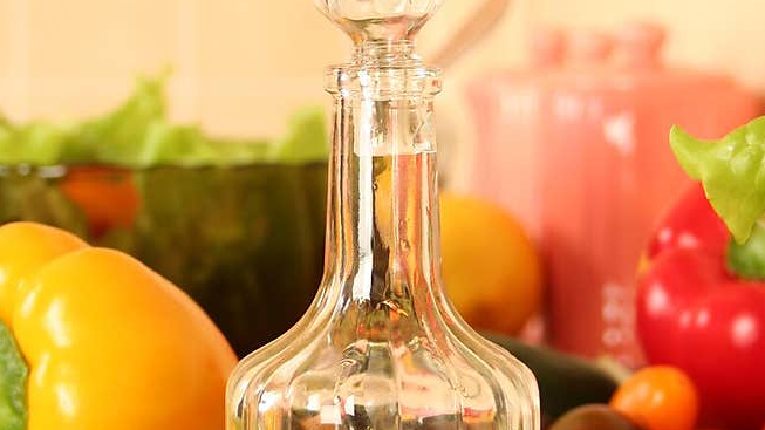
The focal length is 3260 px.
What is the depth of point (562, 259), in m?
1.368
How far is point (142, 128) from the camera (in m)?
1.211
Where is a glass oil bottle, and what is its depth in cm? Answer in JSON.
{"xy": [386, 380], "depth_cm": 81.5}
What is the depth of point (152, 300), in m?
0.907
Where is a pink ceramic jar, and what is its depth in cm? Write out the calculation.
Location: (593, 163)
Opposite edges: (566, 350), (613, 32)
Span in pixels = sqrt((613 - 566)^2 + (350 - 32)^2) = 321 px
Physical span ≈ 13.4 cm
Distance from the camera = focal length * physical span / span in pixels = 3260 * 13.4 / 321 = 136.1 cm
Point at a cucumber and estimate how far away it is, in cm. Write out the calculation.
Location: (561, 377)
Opposite edges: (489, 339), (607, 400)
Span in pixels = sqrt((607 - 489)^2 + (400 - 339)^2) = 133 px
Physical span ≈ 4.4 cm
Distance from the camera = focal length * physical span / span in pixels = 3260 * 4.4 / 133 = 107.8 cm
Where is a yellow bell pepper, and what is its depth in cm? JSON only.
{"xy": [47, 410], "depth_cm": 89.4}
